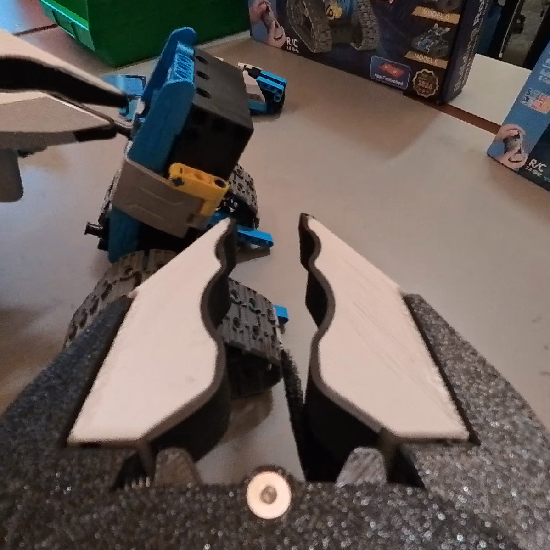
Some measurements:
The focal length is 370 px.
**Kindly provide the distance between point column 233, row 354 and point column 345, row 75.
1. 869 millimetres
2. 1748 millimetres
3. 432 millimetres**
3

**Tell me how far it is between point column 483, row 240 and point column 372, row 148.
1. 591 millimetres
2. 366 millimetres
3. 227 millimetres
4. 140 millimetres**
4

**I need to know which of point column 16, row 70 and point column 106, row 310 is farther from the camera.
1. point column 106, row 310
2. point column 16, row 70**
2

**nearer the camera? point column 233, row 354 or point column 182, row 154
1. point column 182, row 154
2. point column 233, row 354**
1

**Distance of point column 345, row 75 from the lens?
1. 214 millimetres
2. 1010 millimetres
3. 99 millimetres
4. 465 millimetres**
4

